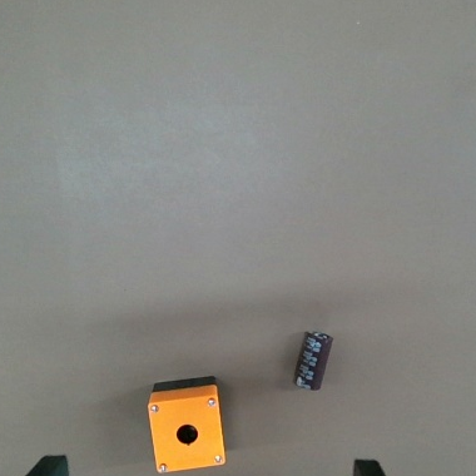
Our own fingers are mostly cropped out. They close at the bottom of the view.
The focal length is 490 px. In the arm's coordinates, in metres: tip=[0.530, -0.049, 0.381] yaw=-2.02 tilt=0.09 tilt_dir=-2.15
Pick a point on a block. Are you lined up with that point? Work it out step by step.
Block: at (184, 412)
Spot straight below the gripper: (204, 305)
Gap right in the image: about -0.023 m
Gap up in the image: about -0.101 m
Image right, in the arm's axes = (cos(yaw), sin(yaw)) = (cos(-2.02), sin(-2.02)) = (-0.434, -0.901)
Image up, in the arm's axes = (-sin(yaw), cos(yaw)) = (0.901, -0.434)
Move = gap right * image right + gap up * image up = -0.023 * (-0.434, -0.901) + (-0.101) * (0.901, -0.434) = (-0.081, 0.065) m
Goal = tip + move = (0.530, -0.049) + (-0.081, 0.065) = (0.449, 0.016) m
Length of the move = sqrt((-0.081)^2 + 0.065^2) = 0.104 m
Lined up (within 0.02 m)? 0.104 >= 0.02, so no
